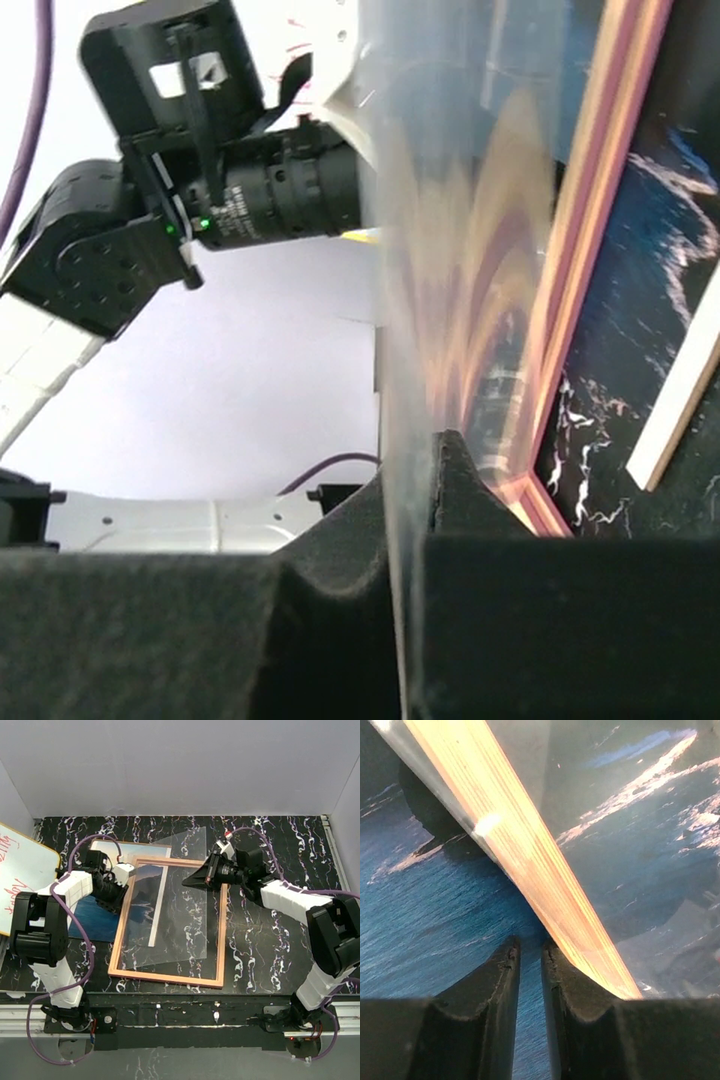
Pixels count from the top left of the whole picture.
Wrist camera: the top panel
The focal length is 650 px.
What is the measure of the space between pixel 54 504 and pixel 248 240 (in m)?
0.26

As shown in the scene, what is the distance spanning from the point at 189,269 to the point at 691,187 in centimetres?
24.3

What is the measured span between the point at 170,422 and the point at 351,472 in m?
0.26

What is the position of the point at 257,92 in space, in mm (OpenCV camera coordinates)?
(-47, -125, 315)

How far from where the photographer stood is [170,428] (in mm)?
842

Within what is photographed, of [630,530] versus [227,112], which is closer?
[227,112]

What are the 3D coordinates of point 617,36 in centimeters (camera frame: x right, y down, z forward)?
(11.8, -14.9, 28.5)

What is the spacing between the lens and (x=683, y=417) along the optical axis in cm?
28.9

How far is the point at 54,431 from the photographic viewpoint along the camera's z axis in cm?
81.2

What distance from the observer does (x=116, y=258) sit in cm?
33.0

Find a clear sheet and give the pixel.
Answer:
(456,226)

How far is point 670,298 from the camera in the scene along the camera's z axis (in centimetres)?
29.0

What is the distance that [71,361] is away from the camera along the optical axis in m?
0.36

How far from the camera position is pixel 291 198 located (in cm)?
32.6

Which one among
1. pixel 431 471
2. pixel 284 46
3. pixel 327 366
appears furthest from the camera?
pixel 327 366

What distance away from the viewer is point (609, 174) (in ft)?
1.05

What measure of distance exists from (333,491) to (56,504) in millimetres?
201

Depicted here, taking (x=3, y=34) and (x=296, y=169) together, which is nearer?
(x=296, y=169)
